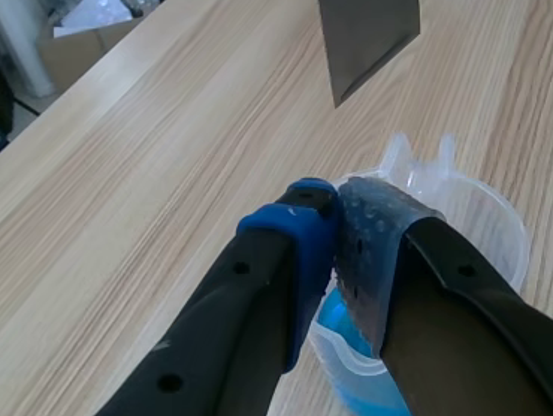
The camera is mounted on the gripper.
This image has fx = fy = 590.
Is the spot at x=438, y=273 more in the foreground than the spot at x=9, y=262? Return a boolean.
true
How far away from the viewer does the spot at x=135, y=17 sit (centimeters)? Digits only.
209.9
Depth to the spot at x=39, y=250, please. Report lengths in centimeters. Digits only.
40.2
